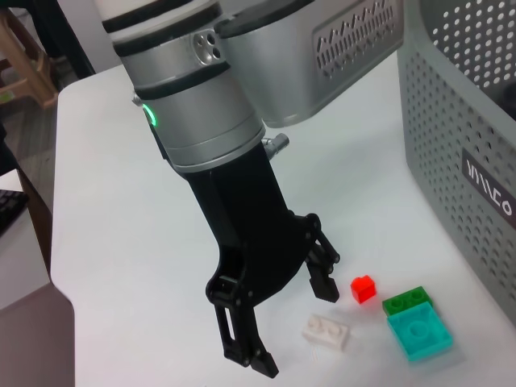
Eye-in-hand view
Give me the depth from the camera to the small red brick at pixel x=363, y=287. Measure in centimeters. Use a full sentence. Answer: The z-distance from the camera to the small red brick at pixel x=363, y=287 is 36.4 cm.
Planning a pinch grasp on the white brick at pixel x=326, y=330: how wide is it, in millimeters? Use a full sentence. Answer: To fit around the white brick at pixel x=326, y=330, the fingers should spread 19 mm.
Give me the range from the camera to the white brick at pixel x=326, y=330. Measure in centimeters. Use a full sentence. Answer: The white brick at pixel x=326, y=330 appears at a camera distance of 36.2 cm.
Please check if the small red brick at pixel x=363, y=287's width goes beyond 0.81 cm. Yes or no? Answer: Yes.
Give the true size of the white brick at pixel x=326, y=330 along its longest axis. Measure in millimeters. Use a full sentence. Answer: At full length, the white brick at pixel x=326, y=330 measures close to 33 mm.
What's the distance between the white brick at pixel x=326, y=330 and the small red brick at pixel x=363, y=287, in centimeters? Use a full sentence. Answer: From the white brick at pixel x=326, y=330 to the small red brick at pixel x=363, y=287 it is 4.2 cm.
